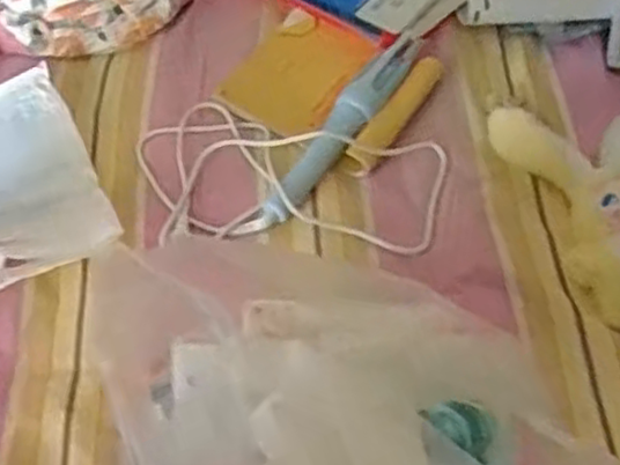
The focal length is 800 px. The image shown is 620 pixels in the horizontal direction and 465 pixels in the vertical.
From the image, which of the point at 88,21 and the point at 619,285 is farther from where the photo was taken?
the point at 88,21

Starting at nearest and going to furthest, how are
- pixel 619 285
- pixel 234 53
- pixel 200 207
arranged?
1. pixel 619 285
2. pixel 200 207
3. pixel 234 53

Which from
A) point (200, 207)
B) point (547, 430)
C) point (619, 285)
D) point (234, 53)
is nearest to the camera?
point (547, 430)

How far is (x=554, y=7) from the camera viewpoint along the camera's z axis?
1034mm

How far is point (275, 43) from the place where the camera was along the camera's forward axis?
1.01 metres

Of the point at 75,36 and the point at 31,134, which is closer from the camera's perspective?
the point at 31,134

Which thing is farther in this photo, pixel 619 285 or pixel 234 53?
pixel 234 53

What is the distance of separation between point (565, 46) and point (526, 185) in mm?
247

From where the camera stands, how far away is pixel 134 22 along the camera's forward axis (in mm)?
1036

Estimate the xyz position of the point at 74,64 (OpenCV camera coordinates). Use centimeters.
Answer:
(-30.4, -21.7, 103.6)

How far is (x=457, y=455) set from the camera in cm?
59.6

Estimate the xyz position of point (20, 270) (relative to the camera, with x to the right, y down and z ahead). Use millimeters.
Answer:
(-281, 36, 779)

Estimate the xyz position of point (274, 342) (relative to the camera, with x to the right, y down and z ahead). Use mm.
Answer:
(-27, 86, 623)

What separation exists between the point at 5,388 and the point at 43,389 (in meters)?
0.04

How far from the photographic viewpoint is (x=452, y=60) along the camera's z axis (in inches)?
38.59

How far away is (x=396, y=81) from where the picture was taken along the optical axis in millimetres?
942

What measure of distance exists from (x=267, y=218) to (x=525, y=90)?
1.195 feet

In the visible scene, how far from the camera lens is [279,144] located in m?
0.90

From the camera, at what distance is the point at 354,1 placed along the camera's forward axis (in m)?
1.15

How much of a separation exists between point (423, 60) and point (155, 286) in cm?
42.7

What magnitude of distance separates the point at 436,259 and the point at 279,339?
276 millimetres

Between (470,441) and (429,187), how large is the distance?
0.35 m

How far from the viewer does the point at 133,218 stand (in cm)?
86.1
